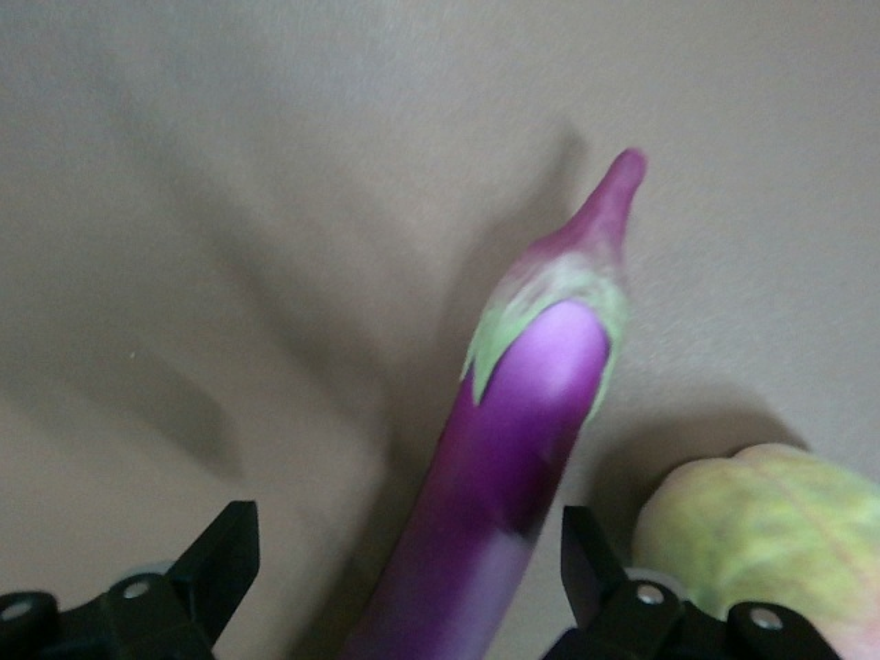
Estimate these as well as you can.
[request] Of the peach @ (x=763, y=530) and the eggplant @ (x=530, y=426), which do my fingertips lie closer to? Tell me briefly.
[reply] The nearer one: the eggplant.
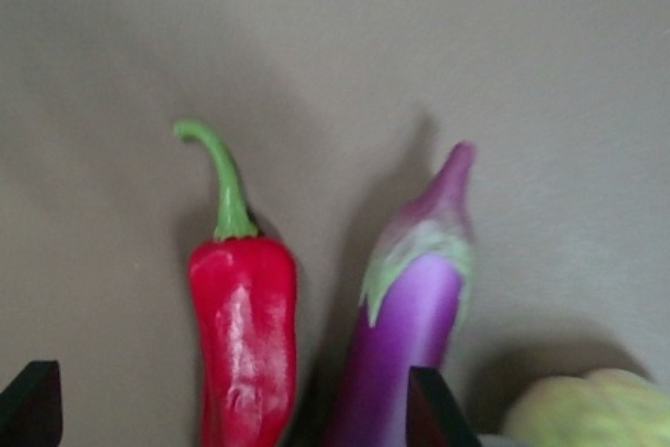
[request] Of the peach @ (x=617, y=429) and the chili @ (x=242, y=353), which do my fingertips lie closer to? Tell me briefly.
[reply] The nearer one: the chili.
